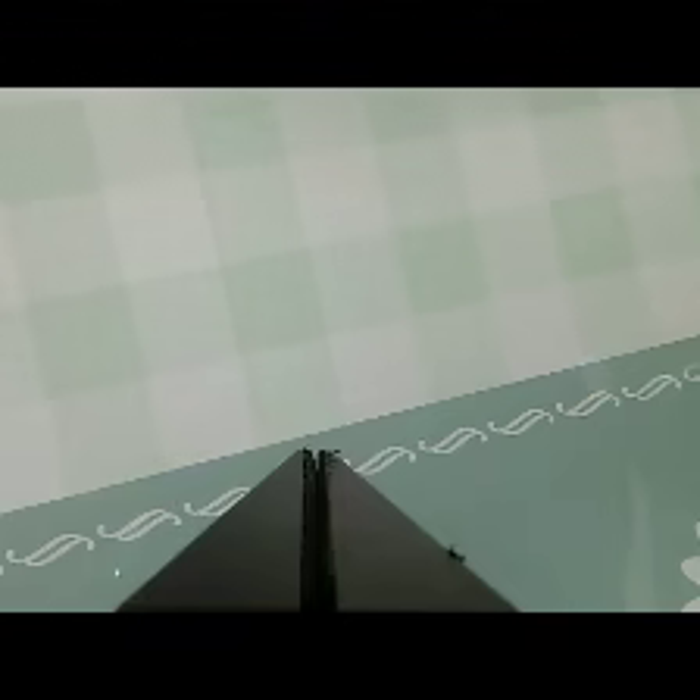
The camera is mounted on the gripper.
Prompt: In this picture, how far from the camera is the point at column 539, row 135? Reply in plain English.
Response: The photo places the point at column 539, row 135 at a depth of 14.0 in.

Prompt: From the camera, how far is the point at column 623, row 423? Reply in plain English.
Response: The range from the camera to the point at column 623, row 423 is 14.3 in.

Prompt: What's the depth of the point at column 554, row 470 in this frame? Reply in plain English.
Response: From where the picture was taken, the point at column 554, row 470 is about 13.9 in away.

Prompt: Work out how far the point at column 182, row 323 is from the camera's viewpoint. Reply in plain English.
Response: From the look of it, the point at column 182, row 323 is 12.5 in from the camera.

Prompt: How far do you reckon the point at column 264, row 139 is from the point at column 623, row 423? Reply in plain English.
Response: Straight-line distance, the point at column 264, row 139 to the point at column 623, row 423: 8.5 in.

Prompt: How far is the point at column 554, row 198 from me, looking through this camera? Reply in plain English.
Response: In camera coordinates, the point at column 554, row 198 has a depth of 14.1 in.

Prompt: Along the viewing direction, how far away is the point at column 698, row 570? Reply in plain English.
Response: The photo places the point at column 698, row 570 at a depth of 14.5 in.

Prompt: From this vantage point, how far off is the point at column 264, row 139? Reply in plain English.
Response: The distance from the camera to the point at column 264, row 139 is 12.8 in.

